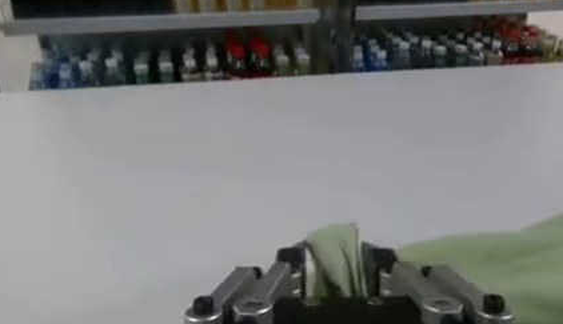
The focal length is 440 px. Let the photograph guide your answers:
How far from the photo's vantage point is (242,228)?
0.319 metres

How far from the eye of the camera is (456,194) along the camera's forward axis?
35.1cm

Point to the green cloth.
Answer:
(334,259)

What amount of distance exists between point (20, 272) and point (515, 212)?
1.138ft

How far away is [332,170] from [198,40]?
1307mm

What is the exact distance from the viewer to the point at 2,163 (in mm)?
405

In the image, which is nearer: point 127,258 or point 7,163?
point 127,258

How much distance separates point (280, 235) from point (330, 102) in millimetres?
243

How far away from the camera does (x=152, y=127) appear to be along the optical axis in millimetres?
462

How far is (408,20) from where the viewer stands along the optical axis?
1656 mm

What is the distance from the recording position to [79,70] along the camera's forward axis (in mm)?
1369

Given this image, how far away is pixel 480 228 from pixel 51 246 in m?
0.301

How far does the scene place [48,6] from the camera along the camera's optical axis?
1252 millimetres

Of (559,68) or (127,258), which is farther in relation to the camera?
(559,68)

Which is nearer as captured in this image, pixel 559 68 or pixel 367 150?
pixel 367 150

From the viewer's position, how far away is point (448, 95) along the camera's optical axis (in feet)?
1.743

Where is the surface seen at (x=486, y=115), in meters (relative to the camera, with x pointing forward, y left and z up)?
(0.479, -0.231, 0.052)

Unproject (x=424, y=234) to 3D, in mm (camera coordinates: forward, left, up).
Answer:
(309, -103, -51)
